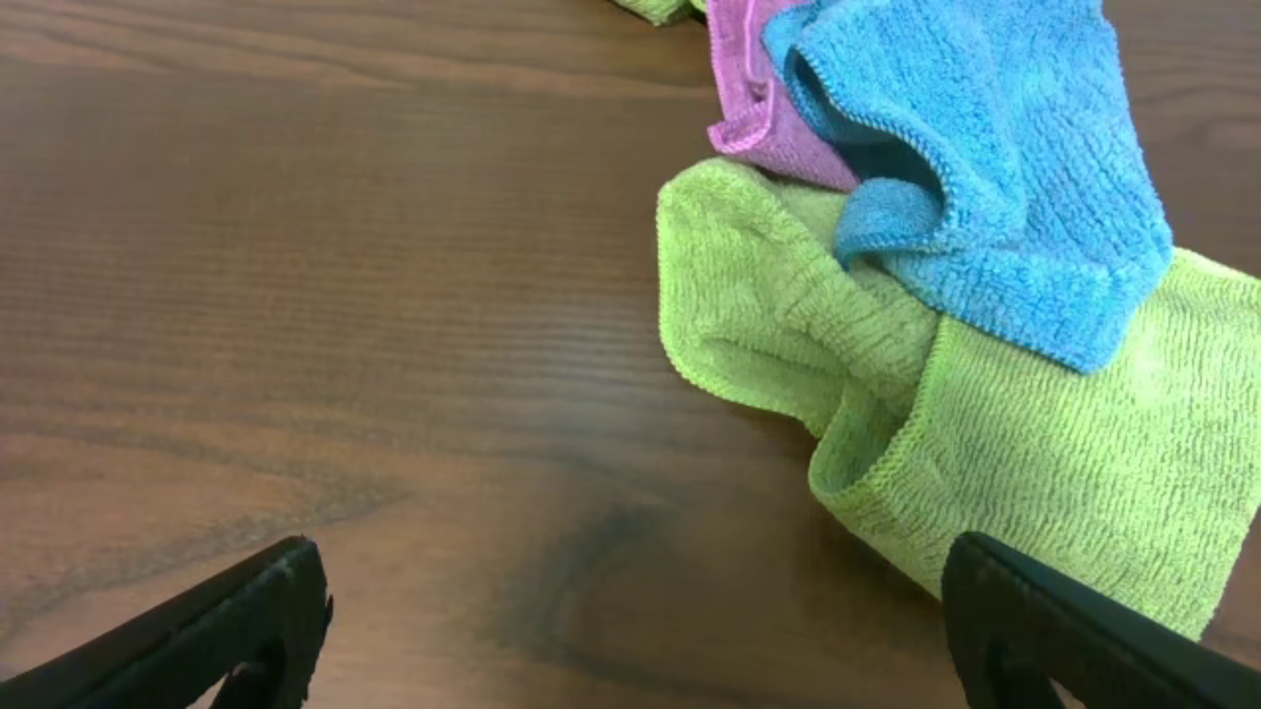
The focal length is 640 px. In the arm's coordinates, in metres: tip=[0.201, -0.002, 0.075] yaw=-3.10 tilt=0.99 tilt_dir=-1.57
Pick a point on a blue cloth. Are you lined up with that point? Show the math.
Blue cloth: pixel (960, 91)
Spot straight below the gripper: (606, 657)
Error right in the image ≈ 0.101 m
Error up in the image ≈ 0.145 m
Image right, in the arm's axes = (cos(yaw), sin(yaw)) = (cos(-3.10), sin(-3.10)) = (-0.999, -0.042)
Image up, in the arm's axes = (-sin(yaw), cos(yaw)) = (0.042, -0.999)
Move = error right × image right + error up × image up = 0.101 × (-0.999, -0.042) + 0.145 × (0.042, -0.999) = (-0.095, -0.149) m
New position = tip + move = (0.201, -0.002) + (-0.095, -0.149) = (0.106, -0.151) m
Length of the move = √((-0.095)² + (-0.149)²) = 0.177 m
Lined up (within 0.02 m)? 0.177 ≥ 0.02, so no
